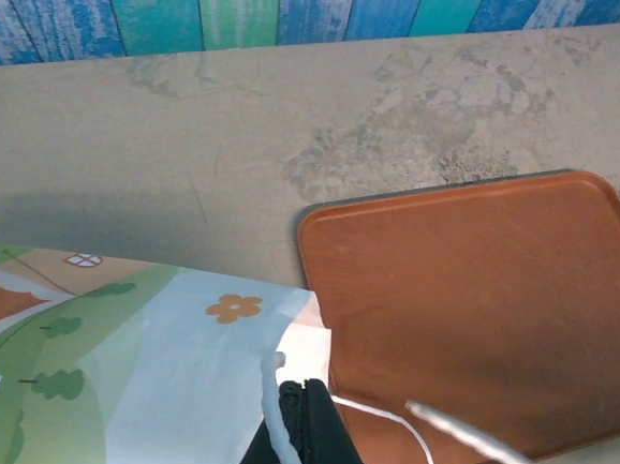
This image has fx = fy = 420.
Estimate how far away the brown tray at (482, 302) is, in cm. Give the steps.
Actual size: about 25.3 cm
Opposite edges: (461, 188), (500, 438)
Size in the image = sqrt((500 - 461)^2 + (438 - 188)^2) = 253 px
Depth = focal length * actual size / size in the image = 420 * 25.3 / 253 = 42.0 cm
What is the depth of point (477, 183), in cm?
47.7
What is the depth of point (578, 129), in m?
0.53
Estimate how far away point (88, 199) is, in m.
0.41
